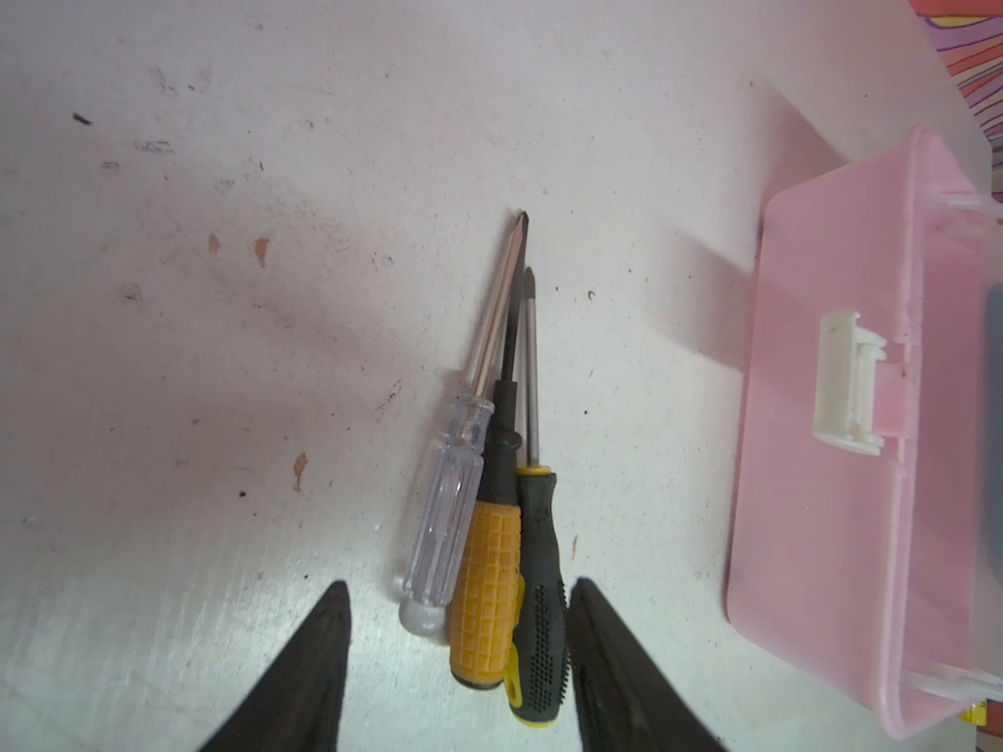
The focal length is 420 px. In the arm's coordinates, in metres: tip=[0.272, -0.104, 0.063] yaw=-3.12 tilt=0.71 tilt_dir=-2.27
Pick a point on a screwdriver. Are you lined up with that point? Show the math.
Screwdriver: at (434, 565)
Spot straight below the gripper: (371, 537)
Gap right in the image ≈ 0.017 m
Gap up in the image ≈ -0.007 m
Image right, in the arm's axes = (cos(yaw), sin(yaw)) = (cos(-3.12), sin(-3.12)) = (-1.000, -0.022)
Image up, in the arm's axes = (-sin(yaw), cos(yaw)) = (0.022, -1.000)
Move = gap right × image right + gap up × image up = 0.017 × (-1.000, -0.022) + (-0.007) × (0.022, -1.000) = (-0.017, 0.007) m
Goal = tip + move = (0.272, -0.104) + (-0.017, 0.007) = (0.255, -0.097) m
Length of the move = √((-0.017)² + 0.007²) = 0.018 m
Lined up (within 0.02 m)? 0.018 < 0.02, so yes
